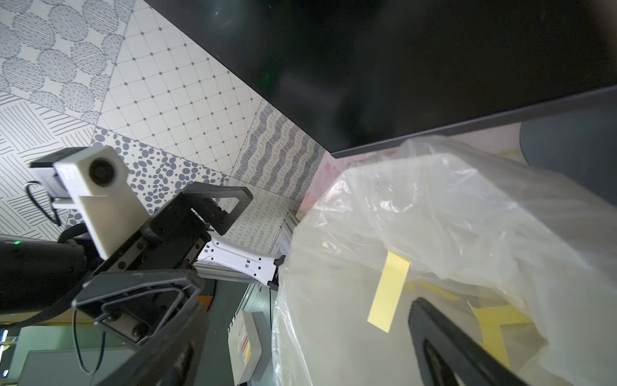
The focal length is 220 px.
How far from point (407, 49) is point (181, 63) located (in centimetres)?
61.7

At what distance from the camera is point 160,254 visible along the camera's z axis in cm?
20.7

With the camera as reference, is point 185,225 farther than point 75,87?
No

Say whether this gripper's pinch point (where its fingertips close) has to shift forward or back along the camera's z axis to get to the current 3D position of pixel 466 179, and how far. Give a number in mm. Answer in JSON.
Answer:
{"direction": "forward", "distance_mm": 39}

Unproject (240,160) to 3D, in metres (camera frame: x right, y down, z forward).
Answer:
(-0.220, -0.095, 0.728)

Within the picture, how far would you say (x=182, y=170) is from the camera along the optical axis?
66.3 centimetres

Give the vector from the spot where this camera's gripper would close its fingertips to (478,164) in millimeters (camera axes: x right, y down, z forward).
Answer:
(100, -65, 30)

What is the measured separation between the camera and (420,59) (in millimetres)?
179

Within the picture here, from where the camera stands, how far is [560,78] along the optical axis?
151 mm

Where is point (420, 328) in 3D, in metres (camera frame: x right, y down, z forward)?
(0.046, 0.052, 0.087)

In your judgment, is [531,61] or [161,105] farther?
[161,105]

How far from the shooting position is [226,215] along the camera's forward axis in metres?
0.253

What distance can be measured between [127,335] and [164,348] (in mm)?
125

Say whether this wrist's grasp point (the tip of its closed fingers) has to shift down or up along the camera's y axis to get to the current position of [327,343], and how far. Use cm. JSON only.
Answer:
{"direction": "down", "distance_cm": 8.3}

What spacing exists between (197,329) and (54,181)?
17.4 cm

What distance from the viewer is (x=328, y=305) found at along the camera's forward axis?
22.3cm

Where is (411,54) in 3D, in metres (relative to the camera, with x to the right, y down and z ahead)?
(0.088, -0.105, 0.178)

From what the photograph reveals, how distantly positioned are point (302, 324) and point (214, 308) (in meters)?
1.208

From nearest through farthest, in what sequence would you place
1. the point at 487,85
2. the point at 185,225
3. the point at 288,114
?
1. the point at 487,85
2. the point at 185,225
3. the point at 288,114

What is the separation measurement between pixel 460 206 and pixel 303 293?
15.6cm

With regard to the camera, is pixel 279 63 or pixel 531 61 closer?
pixel 531 61

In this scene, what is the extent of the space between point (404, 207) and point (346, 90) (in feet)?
0.461

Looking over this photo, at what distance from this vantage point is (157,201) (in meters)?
0.662

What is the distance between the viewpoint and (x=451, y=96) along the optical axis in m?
0.197

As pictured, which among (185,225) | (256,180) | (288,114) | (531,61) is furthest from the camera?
(256,180)

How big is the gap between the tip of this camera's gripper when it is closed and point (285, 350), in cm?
13.4

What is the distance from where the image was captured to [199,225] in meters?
0.252
